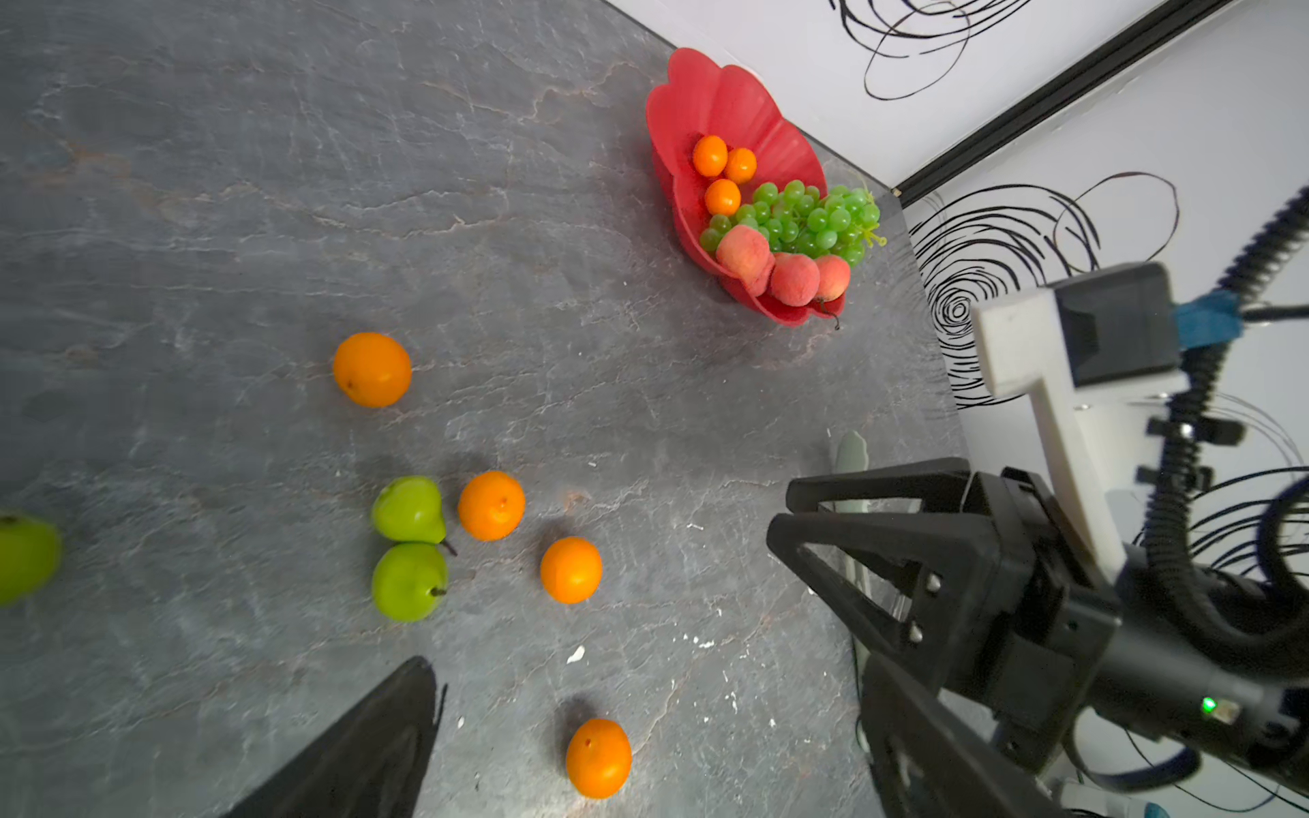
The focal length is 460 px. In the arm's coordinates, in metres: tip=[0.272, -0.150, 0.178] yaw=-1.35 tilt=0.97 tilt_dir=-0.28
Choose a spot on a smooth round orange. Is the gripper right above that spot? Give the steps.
Smooth round orange: pixel (370, 365)
Where the gripper would land: (445, 630)
Error right in the image ≈ -0.055 m
Error up in the image ≈ 0.110 m
Image right, in the arm's axes = (cos(yaw), sin(yaw)) = (cos(-1.35), sin(-1.35)) = (0.219, -0.976)
Image up, in the arm's axes = (-sin(yaw), cos(yaw)) = (0.976, 0.219)
Move = error right · image right + error up · image up = -0.055 · (0.219, -0.976) + 0.110 · (0.976, 0.219) = (0.095, 0.078) m
Goal = tip + move = (0.272, -0.150) + (0.095, 0.078) = (0.367, -0.072) m
Distance to move = √(0.095² + 0.078²) = 0.123 m
Lined up (within 0.02 m)? 0.123 ≥ 0.02, so no
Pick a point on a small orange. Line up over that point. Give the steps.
Small orange: pixel (743, 165)
Where the gripper would land: (445, 630)
Error right in the image ≈ 0.210 m
Error up in the image ≈ 0.374 m
Image right, in the arm's axes = (cos(yaw), sin(yaw)) = (cos(-1.35), sin(-1.35)) = (0.219, -0.976)
Image up, in the arm's axes = (-sin(yaw), cos(yaw)) = (0.976, 0.219)
Move = error right · image right + error up · image up = 0.210 · (0.219, -0.976) + 0.374 · (0.976, 0.219) = (0.411, -0.123) m
Goal = tip + move = (0.272, -0.150) + (0.411, -0.123) = (0.683, -0.273) m
Distance to move = √(0.411² + (-0.123)²) = 0.429 m
Lined up before the move (within 0.02 m)? 0.429 ≥ 0.02, so no
